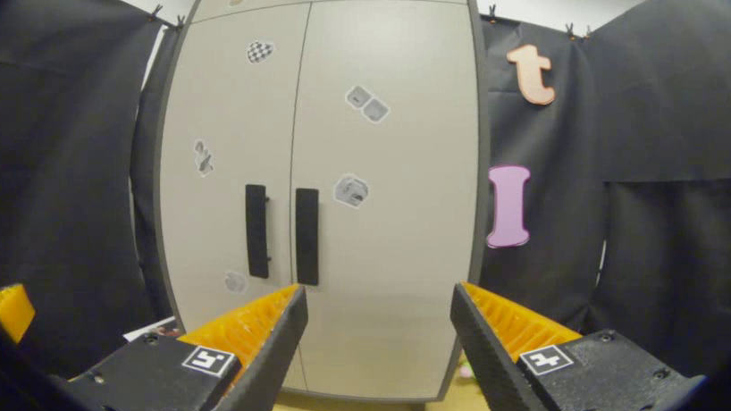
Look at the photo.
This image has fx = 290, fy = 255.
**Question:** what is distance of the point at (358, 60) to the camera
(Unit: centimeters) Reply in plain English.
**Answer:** It's roughly 36.0 centimetres from the lens.

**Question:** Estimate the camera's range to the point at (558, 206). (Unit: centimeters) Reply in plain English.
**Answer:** Close to 89.6 centimetres.

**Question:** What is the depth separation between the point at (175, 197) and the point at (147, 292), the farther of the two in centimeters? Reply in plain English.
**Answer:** Around 47.9 centimetres deeper.

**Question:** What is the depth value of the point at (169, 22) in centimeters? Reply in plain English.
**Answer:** Around 78.2 centimetres.

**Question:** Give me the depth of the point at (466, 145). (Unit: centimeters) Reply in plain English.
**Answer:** 35.8 centimetres or so.

